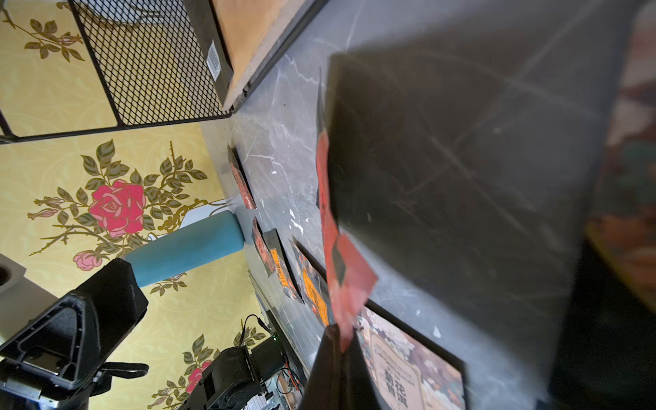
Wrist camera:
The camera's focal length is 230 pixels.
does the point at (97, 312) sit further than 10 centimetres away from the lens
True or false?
True
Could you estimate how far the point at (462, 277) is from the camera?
7.6 centimetres
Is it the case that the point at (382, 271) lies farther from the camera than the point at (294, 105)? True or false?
False
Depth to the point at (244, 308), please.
76.4 centimetres
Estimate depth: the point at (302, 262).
20.8 centimetres
